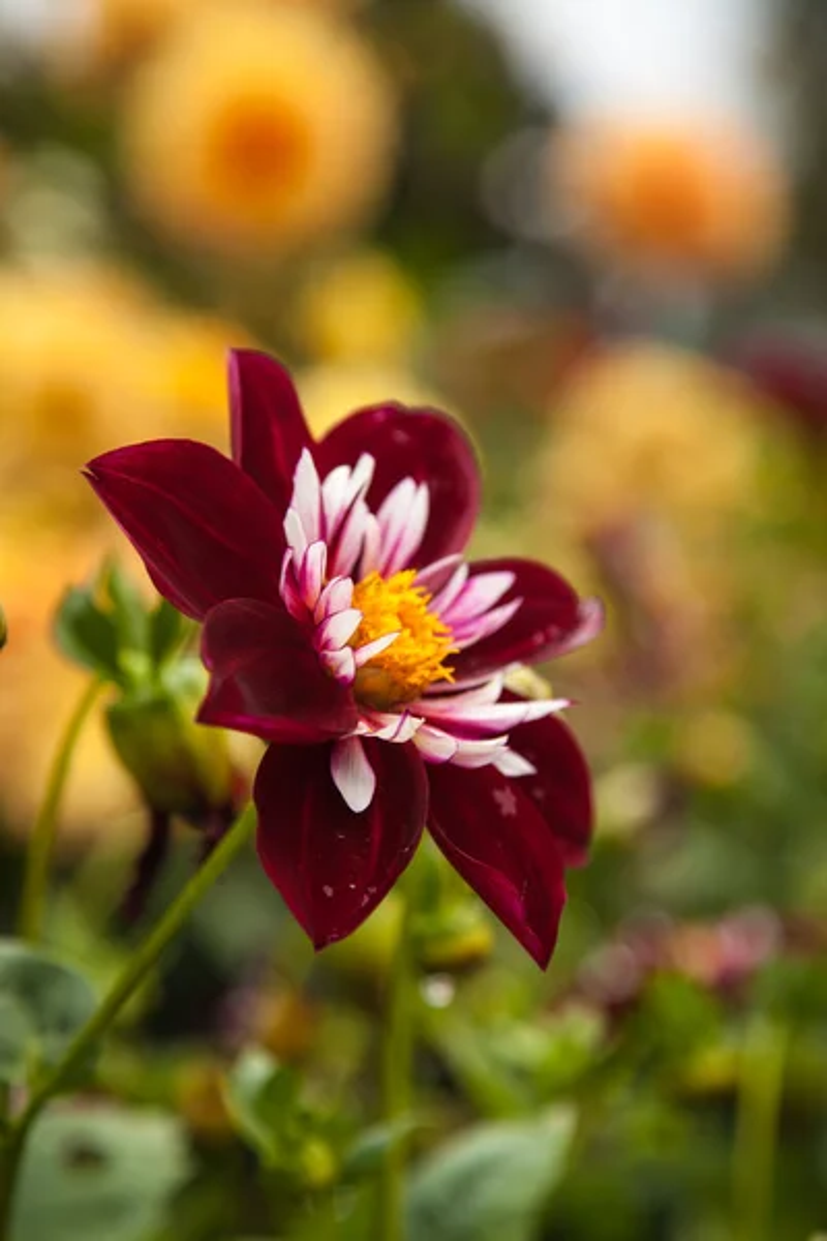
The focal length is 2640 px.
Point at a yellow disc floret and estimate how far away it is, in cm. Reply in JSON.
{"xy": [406, 648], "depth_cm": 38.3}
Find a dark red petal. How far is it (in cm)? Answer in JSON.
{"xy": [335, 836], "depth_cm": 35.8}
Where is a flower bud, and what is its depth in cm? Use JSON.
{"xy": [172, 745], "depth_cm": 39.3}
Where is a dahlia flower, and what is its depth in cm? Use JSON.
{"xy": [369, 650], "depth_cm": 36.4}
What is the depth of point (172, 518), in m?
0.36
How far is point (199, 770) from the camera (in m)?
0.39
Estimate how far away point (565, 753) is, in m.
0.40
